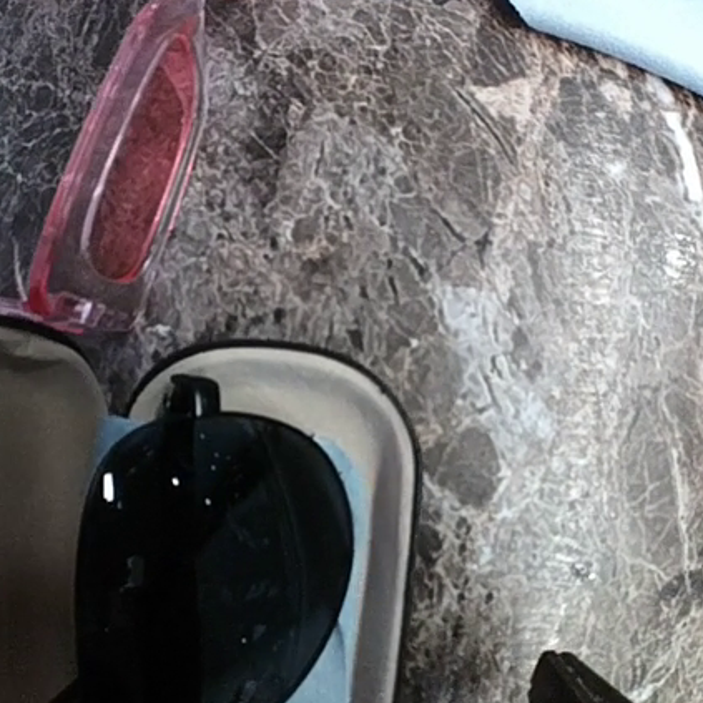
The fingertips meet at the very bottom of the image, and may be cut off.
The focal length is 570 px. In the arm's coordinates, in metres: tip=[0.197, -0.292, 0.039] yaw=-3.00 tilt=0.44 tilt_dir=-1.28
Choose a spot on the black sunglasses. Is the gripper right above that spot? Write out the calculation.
Black sunglasses: pixel (211, 589)
Going straight down, the gripper lands at: (335, 691)
Offset right in the picture ≈ -0.019 m
Offset up in the picture ≈ 0.022 m
Picture right, in the arm's axes = (cos(yaw), sin(yaw)) = (cos(-3.00), sin(-3.00)) = (-0.990, -0.141)
Picture up, in the arm's axes = (-sin(yaw), cos(yaw)) = (0.141, -0.990)
Move = offset right × picture right + offset up × picture up = -0.019 × (-0.990, -0.141) + 0.022 × (0.141, -0.990) = (0.022, -0.019) m
Target = tip + move = (0.197, -0.292) + (0.022, -0.019) = (0.219, -0.311) m
Length of the move = √(0.022² + (-0.019)²) = 0.029 m
Lined up (within 0.02 m)? 0.029 ≥ 0.02, so no
